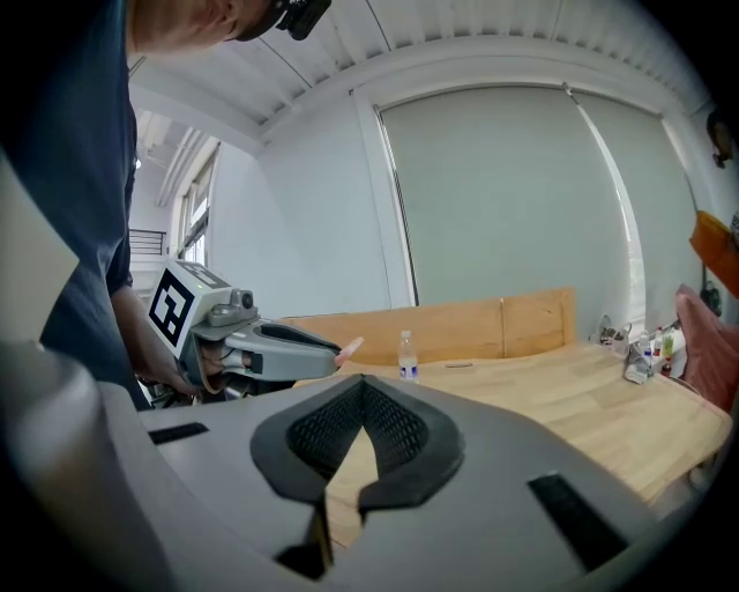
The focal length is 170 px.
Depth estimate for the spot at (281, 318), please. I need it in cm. 118 cm
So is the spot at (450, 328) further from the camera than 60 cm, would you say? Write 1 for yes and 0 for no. 1
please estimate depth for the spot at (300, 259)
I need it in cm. 117 cm
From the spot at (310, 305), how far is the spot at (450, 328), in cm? 89 cm
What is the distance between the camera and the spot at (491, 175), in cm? 82 cm
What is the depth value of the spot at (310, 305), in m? 1.16 m
